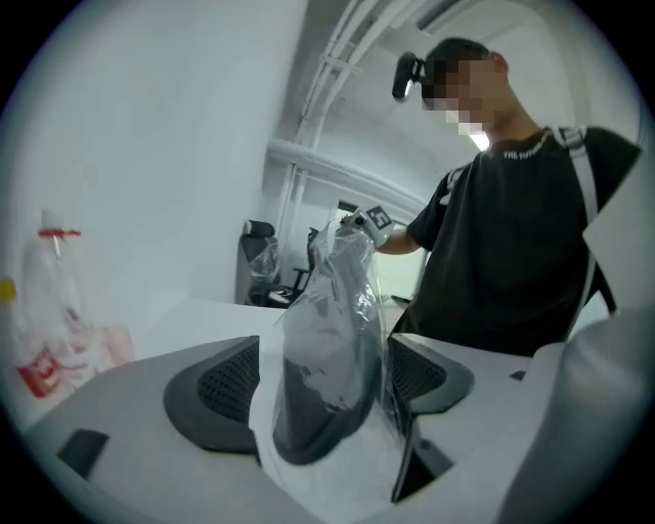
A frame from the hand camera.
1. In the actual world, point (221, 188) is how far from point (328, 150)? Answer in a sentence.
A straight line from point (221, 188) to point (328, 150) would be 176.2 cm long.
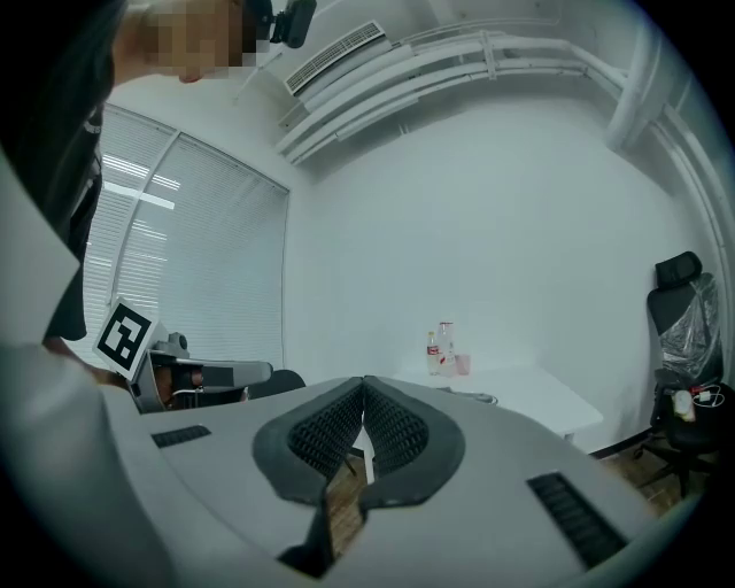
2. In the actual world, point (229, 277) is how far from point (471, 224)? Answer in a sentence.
A straight line from point (229, 277) to point (471, 224) would be 156.8 cm long.
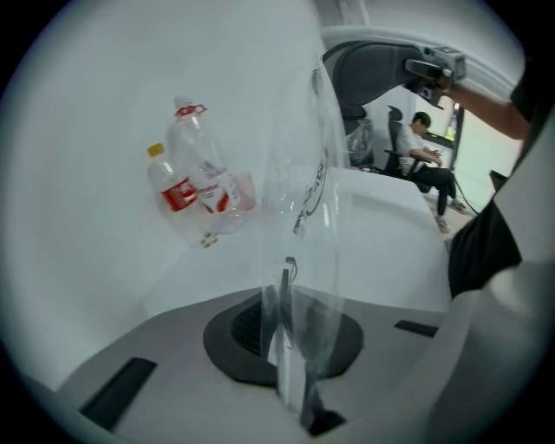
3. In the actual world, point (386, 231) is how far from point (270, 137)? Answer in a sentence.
A straight line from point (386, 231) to point (270, 137) would be 50.8 cm long.
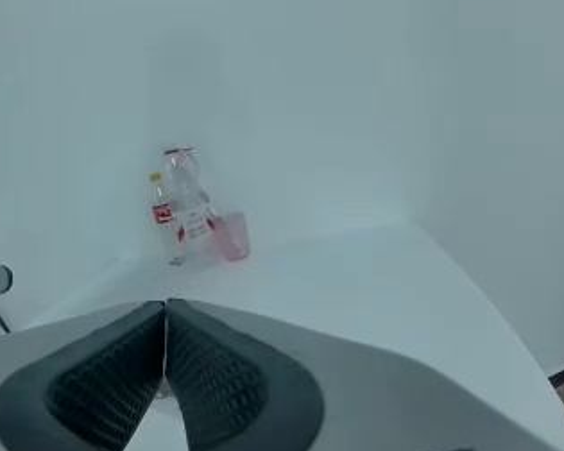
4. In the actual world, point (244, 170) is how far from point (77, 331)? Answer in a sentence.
A straight line from point (244, 170) to point (77, 331) would be 57.9 cm long.
